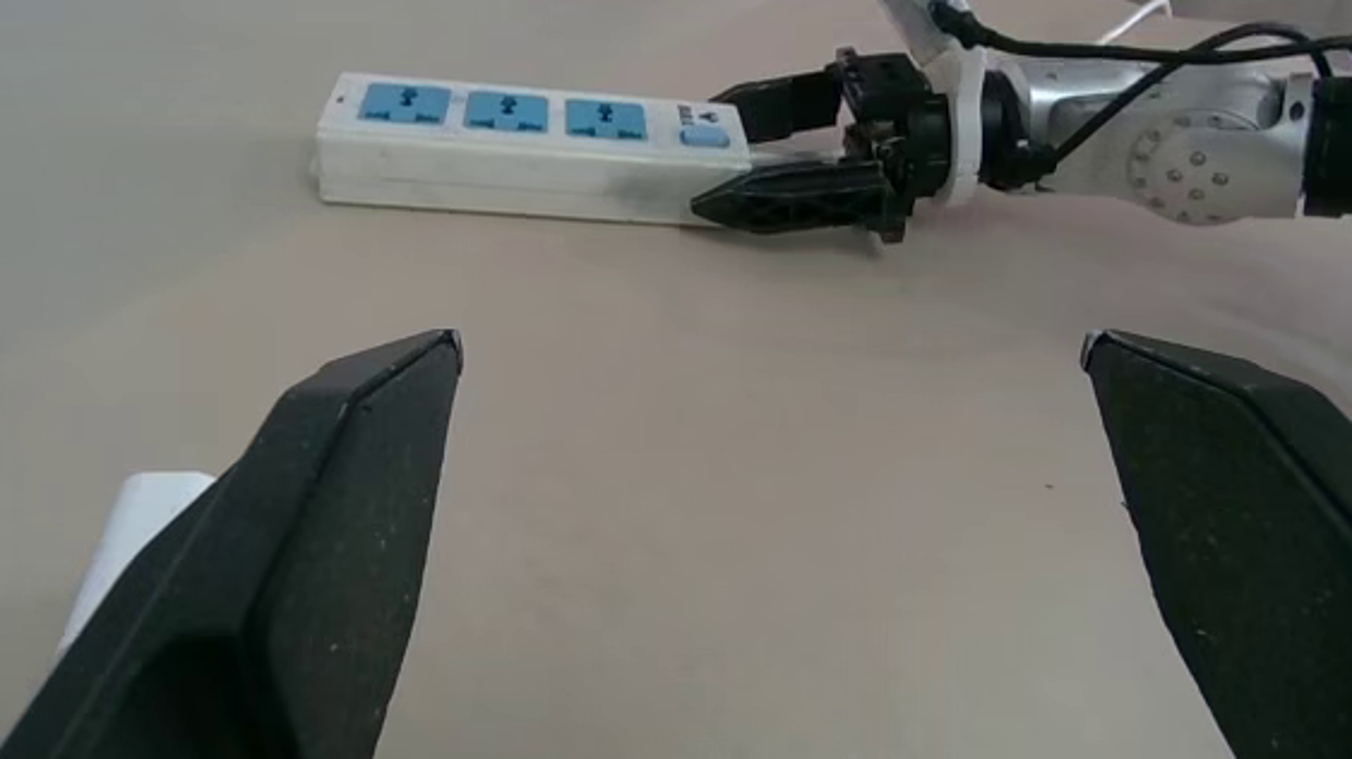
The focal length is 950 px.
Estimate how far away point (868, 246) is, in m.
0.399
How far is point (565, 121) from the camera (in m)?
0.395
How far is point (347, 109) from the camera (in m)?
0.388
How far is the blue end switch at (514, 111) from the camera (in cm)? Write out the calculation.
Actual size ≈ 3.3 cm
Edge pixels: (467, 111), (546, 111)
Size in pixels = 546 - 467 = 79 px
Depth = focal length * actual size / size in pixels = 950 * 3.3 / 79 = 39.7 cm
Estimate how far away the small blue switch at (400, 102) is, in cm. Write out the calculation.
Actual size ≈ 3.5 cm
Edge pixels: (364, 99), (448, 106)
Size in pixels = sqrt((448 - 364)^2 + (106 - 99)^2) = 84 px
Depth = focal length * actual size / size in pixels = 950 * 3.5 / 84 = 39.6 cm
